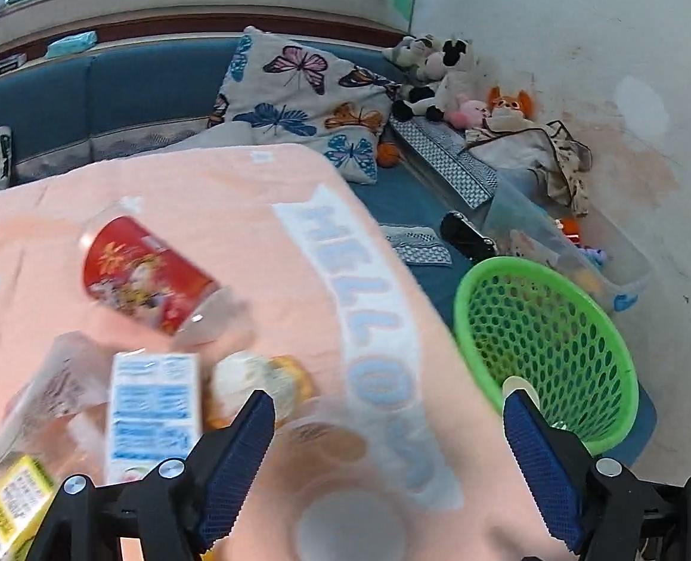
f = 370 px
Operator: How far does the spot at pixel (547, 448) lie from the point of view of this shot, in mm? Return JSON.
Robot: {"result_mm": 71}
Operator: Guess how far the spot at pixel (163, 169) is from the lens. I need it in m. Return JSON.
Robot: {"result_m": 0.450}
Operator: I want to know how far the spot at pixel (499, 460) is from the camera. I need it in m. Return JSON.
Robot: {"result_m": 0.259}
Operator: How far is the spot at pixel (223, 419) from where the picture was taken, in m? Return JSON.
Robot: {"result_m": 0.215}
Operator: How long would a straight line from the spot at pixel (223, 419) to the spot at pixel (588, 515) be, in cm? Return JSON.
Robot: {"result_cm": 21.2}
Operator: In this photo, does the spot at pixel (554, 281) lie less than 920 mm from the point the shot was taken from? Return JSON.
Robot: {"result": true}
